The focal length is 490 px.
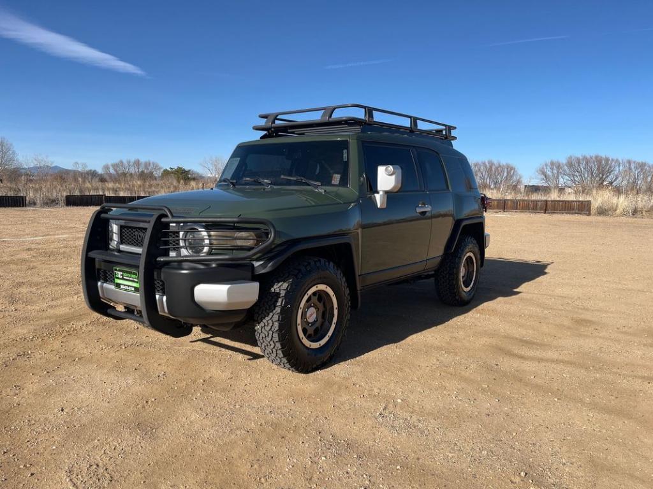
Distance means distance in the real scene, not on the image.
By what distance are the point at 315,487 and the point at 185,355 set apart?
89.5 inches

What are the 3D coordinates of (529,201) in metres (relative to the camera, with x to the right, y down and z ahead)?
(11.61, -2.46, 27.80)

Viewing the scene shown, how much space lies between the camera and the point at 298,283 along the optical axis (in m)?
3.88

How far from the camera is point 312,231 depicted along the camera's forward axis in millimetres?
4059

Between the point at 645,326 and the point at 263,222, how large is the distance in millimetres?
4687

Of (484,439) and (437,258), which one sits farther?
(437,258)

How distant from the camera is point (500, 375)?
4.15 m

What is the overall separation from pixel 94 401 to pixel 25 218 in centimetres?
1861

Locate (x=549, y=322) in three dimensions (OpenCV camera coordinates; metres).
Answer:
(2.62, 0.92, 5.71)

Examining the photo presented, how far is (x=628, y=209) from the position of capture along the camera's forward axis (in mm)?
25078

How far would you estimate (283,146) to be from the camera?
5230mm

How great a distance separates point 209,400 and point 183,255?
1.11m

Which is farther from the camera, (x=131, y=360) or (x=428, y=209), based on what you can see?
(x=428, y=209)

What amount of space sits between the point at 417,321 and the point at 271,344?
96.8 inches

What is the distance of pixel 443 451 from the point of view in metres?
2.98

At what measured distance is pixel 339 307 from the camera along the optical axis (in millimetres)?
4312

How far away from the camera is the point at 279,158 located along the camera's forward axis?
518 cm

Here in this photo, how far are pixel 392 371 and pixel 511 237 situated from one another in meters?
12.2

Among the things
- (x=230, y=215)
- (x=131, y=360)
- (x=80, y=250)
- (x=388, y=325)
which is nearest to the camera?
(x=230, y=215)

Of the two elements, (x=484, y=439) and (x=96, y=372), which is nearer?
(x=484, y=439)

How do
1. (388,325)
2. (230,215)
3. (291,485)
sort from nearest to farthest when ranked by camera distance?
(291,485) < (230,215) < (388,325)

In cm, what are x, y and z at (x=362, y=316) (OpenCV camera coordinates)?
(44, 88, 596)

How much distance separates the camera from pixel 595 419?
134 inches
